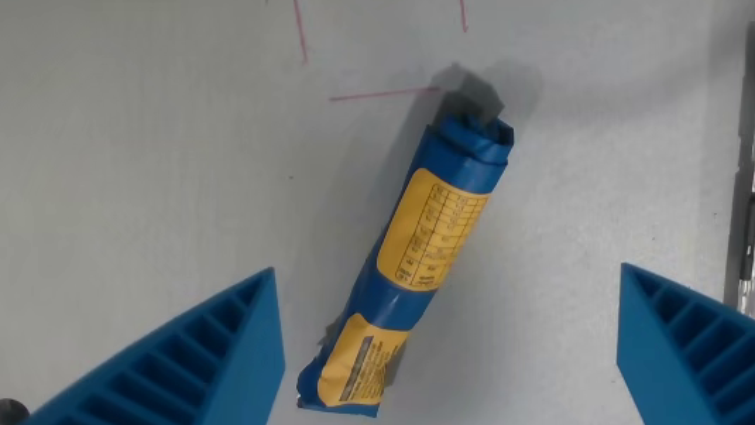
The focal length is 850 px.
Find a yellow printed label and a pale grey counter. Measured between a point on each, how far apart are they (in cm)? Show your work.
Yellow printed label: at (417, 263), depth: about 34.7 cm
Pale grey counter: at (170, 213), depth: about 37.2 cm
Gap across the image: about 11.0 cm
Depth gap = 37.2 - 34.7 = 2.5 cm
Distance = sqrt(gap across the image^2 + depth gap^2) = sqrt(11.0^2 + 2.5^2) = 11.3 cm
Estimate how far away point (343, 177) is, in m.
0.367
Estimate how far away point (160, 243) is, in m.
0.378
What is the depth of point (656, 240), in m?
0.384
